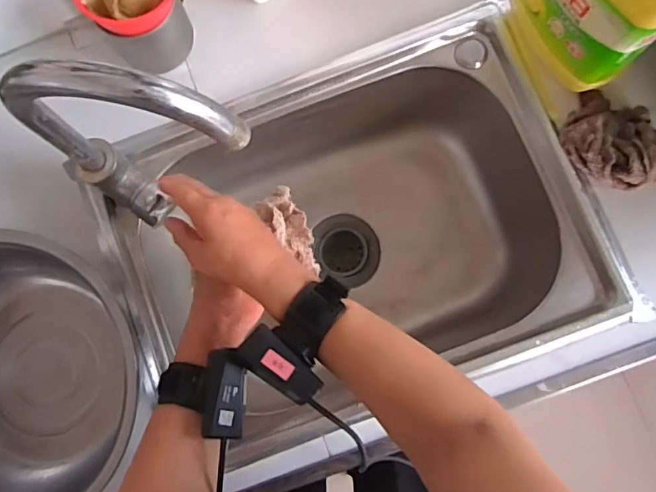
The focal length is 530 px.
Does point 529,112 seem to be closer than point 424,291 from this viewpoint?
Yes

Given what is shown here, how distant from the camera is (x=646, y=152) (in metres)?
0.563

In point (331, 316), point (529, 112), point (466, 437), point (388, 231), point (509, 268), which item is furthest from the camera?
point (388, 231)

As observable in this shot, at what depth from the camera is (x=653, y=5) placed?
43.8 centimetres

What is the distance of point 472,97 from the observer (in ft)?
2.397

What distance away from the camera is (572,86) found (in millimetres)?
607

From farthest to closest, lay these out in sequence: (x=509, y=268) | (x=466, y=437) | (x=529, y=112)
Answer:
(x=509, y=268) > (x=529, y=112) > (x=466, y=437)

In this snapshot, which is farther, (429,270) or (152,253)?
(429,270)

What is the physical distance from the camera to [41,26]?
60.7 cm

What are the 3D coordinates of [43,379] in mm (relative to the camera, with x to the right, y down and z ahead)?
(-323, 152, 582)

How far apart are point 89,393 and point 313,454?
26.3cm

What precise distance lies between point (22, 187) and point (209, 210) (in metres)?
0.339

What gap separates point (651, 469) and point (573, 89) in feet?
3.563

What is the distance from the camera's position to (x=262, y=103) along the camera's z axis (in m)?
0.620

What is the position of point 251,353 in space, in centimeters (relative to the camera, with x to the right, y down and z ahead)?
(-6.0, 8.4, 40.7)

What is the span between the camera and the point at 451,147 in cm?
76.6

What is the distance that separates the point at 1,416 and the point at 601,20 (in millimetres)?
746

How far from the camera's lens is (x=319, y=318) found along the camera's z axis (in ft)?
1.318

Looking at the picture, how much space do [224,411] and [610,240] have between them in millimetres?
444

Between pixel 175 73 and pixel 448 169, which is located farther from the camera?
pixel 448 169

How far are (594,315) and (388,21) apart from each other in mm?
487

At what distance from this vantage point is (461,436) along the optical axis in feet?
1.143

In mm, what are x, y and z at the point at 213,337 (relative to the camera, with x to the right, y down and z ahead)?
(-103, 82, 468)
